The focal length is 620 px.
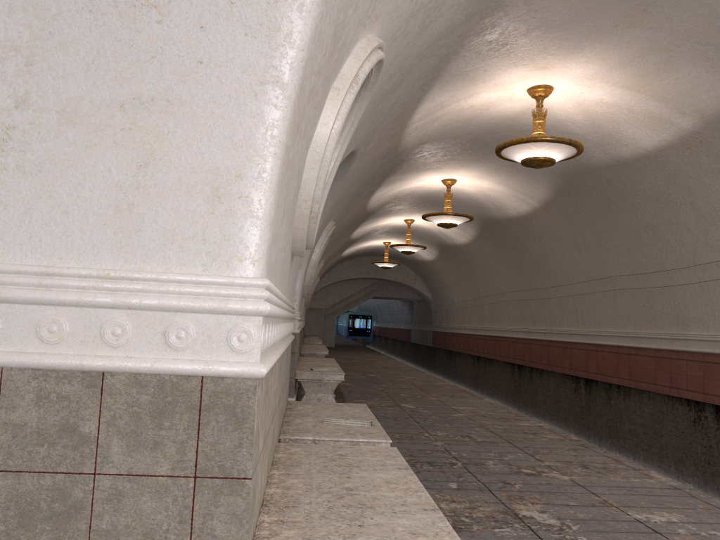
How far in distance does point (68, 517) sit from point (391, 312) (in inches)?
1540

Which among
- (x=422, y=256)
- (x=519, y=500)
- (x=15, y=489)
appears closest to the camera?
(x=15, y=489)

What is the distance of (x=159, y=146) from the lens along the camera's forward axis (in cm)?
166

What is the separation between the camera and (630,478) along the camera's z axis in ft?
16.4

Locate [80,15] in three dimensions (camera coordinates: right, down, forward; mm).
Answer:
(-725, -659, 1617)

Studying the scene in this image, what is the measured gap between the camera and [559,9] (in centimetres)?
543

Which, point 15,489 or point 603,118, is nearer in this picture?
point 15,489

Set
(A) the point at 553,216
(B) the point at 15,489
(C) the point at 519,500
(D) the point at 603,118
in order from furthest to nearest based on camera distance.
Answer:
1. (A) the point at 553,216
2. (D) the point at 603,118
3. (C) the point at 519,500
4. (B) the point at 15,489

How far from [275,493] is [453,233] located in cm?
1542

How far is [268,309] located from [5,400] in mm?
697

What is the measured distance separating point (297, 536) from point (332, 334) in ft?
88.1

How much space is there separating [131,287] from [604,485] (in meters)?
4.26

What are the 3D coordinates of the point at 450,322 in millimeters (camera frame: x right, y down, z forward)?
(3472, 2013, 23963)

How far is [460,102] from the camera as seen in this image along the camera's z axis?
7480 millimetres

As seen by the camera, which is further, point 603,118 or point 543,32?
point 603,118

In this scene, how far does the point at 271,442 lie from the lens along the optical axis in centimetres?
251

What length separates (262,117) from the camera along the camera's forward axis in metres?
1.67

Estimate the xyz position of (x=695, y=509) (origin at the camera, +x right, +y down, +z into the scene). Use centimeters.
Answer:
(225, 160, 418)

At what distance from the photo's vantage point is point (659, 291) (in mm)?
9620

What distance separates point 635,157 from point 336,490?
24.5ft

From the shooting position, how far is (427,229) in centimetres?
1806

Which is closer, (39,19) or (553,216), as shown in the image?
(39,19)

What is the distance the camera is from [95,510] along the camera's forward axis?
1570mm
